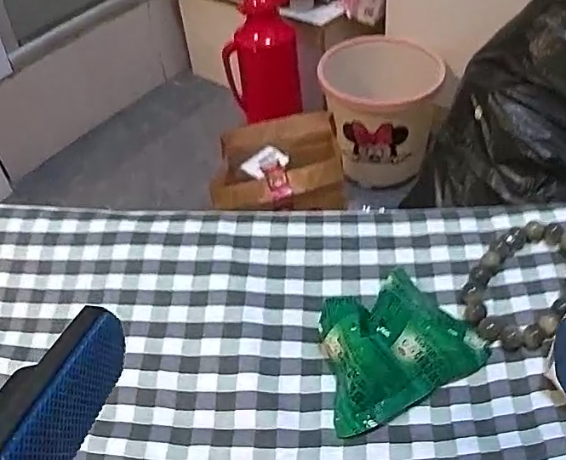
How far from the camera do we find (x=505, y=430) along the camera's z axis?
8.33 inches

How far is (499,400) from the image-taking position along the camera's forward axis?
22.4 centimetres

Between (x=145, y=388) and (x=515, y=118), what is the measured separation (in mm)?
652

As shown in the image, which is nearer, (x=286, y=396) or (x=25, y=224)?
(x=286, y=396)

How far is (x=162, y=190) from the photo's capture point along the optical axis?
1.10 m

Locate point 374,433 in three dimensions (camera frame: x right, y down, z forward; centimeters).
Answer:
(3.8, 9.1, 22.0)

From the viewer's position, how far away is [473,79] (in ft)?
2.47

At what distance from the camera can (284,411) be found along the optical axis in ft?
0.76

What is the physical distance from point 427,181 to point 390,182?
0.498 ft

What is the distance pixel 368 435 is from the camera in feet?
0.72

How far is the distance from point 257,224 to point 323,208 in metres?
0.46

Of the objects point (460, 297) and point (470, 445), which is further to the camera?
point (460, 297)

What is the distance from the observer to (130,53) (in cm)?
123.6

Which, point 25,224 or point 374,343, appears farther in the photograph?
point 25,224

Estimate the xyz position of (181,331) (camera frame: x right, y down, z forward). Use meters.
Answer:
(-0.052, 0.053, 0.265)

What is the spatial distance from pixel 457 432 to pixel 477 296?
7.4 centimetres

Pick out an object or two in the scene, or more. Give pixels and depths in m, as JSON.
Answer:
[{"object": "green packet", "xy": [388, 365], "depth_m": 0.218}]

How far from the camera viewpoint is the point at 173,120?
125.9cm
